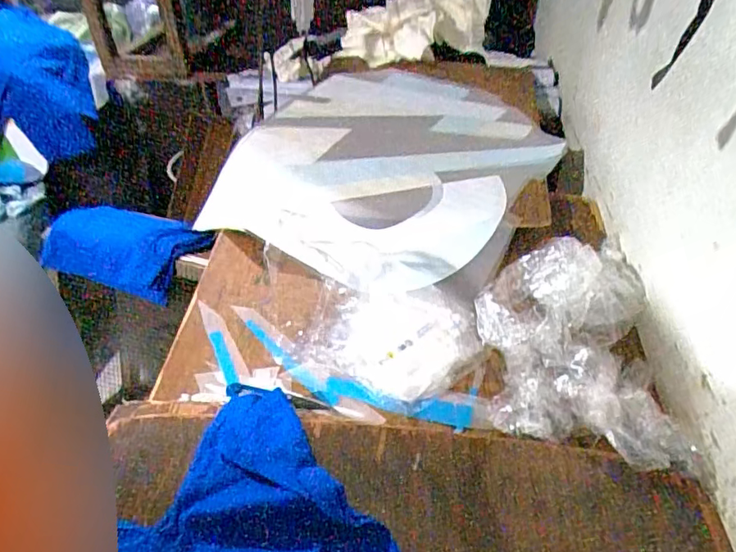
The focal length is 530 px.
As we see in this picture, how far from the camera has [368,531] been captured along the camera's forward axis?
472 mm

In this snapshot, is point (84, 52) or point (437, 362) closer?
point (437, 362)

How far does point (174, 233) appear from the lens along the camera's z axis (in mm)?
1134

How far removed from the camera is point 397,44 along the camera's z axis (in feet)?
3.905

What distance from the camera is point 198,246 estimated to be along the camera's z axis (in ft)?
3.683

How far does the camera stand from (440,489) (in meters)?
0.512

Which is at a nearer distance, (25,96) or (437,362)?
(437,362)

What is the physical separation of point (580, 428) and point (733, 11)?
453 millimetres

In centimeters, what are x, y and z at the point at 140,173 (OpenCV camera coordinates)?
(-77.4, -35.0, 179.9)

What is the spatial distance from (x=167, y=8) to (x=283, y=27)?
459mm

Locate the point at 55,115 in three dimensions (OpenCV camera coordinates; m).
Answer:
(-0.899, -0.461, 1.520)

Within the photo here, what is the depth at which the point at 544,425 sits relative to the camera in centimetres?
58.6

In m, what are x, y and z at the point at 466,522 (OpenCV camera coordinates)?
(0.091, 0.229, 0.489)

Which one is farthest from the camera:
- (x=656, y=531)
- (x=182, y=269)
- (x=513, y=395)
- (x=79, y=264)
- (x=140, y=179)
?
(x=140, y=179)

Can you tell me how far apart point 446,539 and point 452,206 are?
48.4 centimetres

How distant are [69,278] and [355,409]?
927 mm

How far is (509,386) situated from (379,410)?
0.153m

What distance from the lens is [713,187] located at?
549mm

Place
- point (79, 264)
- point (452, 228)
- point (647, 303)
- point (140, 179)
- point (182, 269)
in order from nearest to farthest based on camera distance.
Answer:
point (647, 303)
point (452, 228)
point (182, 269)
point (79, 264)
point (140, 179)

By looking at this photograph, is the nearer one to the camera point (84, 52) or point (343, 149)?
point (343, 149)

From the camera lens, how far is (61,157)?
5.465 ft

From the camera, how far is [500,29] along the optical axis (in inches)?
63.09

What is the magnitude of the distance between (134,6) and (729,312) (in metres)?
1.822
